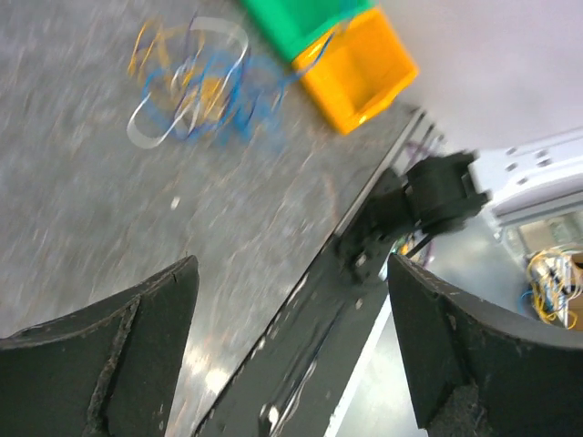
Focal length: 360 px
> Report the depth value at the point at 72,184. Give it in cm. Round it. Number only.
29
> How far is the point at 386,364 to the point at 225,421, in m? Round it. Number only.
0.21
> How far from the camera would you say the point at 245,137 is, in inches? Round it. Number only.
16
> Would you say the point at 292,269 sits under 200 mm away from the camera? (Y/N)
N.
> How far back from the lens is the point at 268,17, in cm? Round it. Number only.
45
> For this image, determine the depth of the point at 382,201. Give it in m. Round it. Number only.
0.47
